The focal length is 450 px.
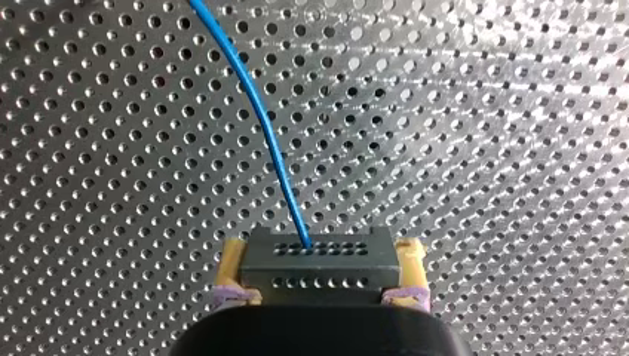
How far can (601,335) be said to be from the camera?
1.288 ft

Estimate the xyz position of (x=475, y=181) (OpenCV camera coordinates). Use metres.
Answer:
(0.122, -0.007, 0.343)

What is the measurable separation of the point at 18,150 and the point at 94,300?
0.488ft

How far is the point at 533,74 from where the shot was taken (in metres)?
0.313

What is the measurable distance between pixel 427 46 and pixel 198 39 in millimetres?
157

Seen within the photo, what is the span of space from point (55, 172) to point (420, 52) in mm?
281

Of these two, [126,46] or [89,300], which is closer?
[126,46]

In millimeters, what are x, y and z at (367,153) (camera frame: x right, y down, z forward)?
(38, -28, 338)

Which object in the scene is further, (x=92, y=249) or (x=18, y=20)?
(x=92, y=249)

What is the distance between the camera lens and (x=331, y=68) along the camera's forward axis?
31.5cm

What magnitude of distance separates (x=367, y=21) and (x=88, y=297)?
0.328 m

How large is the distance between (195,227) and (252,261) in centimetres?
26.4

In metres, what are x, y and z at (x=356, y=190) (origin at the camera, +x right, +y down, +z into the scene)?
(0.031, 0.000, 0.347)

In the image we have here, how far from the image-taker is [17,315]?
401 mm

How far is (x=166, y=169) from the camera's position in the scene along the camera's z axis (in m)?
0.335

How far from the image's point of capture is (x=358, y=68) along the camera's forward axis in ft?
1.025

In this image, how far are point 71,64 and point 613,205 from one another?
413mm

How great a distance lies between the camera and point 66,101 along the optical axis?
315 millimetres

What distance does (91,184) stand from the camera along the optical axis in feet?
1.130

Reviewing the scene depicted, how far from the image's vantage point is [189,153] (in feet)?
1.094
